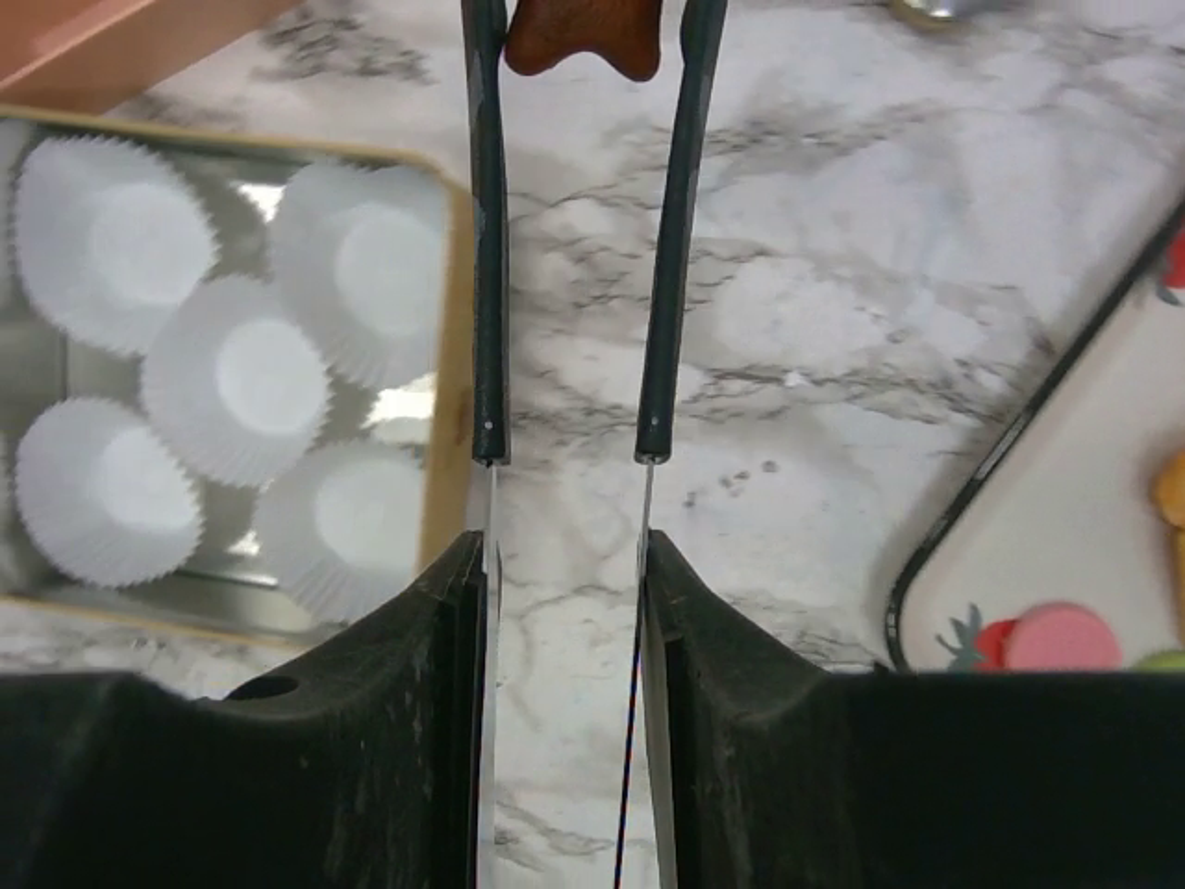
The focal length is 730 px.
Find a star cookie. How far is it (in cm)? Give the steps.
Position in the image: (584, 34)
Edges: (508, 40), (660, 40)
Size in pixels = 660 - 508 = 152 px
True size ≈ 3.1 cm
Distance = focal length · true size / size in pixels = 730 · 3.1 / 152 = 14.9 cm
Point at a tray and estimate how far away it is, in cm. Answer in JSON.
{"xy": [1093, 463], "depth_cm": 28.8}
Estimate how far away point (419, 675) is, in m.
0.087
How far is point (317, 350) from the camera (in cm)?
27.5
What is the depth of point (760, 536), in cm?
30.7
